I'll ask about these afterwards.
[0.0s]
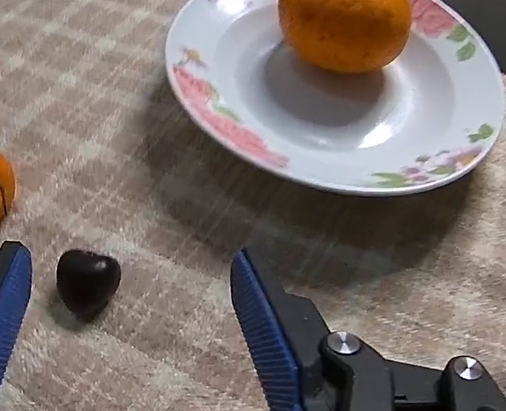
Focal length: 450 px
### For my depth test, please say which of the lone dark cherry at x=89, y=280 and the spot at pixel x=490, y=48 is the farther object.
The spot at pixel x=490, y=48.

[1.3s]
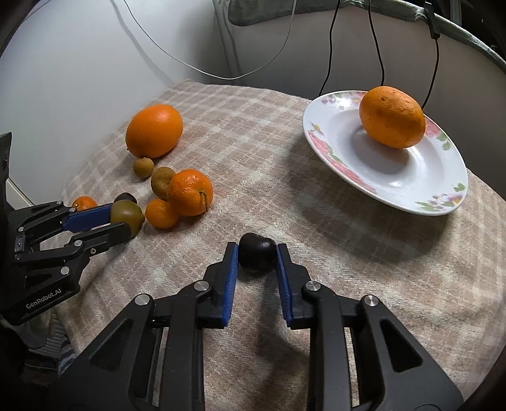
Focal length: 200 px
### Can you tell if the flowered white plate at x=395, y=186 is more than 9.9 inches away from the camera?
No.

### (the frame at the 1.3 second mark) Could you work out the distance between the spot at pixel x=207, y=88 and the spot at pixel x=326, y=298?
15 inches.

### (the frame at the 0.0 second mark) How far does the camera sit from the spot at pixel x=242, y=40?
10 inches.

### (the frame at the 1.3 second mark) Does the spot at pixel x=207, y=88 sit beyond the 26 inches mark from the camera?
No.

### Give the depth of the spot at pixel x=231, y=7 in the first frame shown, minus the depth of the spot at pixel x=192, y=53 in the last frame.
-5 inches.

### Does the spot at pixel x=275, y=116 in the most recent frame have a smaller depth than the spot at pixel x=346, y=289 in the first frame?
No.

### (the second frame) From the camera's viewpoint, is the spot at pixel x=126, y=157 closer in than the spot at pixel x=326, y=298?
No.

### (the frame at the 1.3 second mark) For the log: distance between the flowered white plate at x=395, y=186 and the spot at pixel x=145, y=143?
10 inches.

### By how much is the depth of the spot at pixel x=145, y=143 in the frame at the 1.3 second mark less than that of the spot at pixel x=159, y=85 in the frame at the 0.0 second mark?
2 inches.

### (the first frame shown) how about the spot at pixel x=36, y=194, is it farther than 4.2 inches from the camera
Yes.

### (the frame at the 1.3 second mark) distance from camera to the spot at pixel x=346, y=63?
11 inches.

